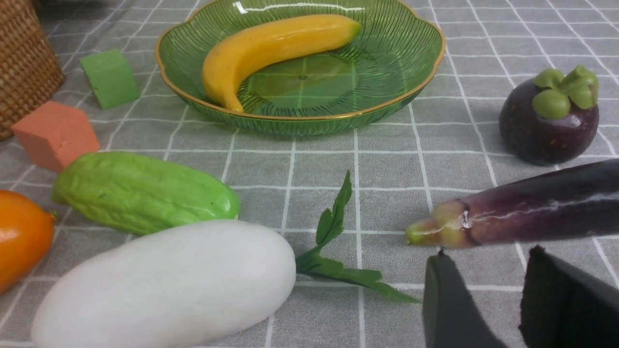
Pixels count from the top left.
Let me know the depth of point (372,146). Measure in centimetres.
34.3
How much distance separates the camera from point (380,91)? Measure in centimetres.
40.5
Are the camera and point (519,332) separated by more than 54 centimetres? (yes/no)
No
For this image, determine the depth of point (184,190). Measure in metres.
0.251
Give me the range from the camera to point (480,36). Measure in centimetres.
48.3
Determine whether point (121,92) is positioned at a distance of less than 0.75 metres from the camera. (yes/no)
Yes
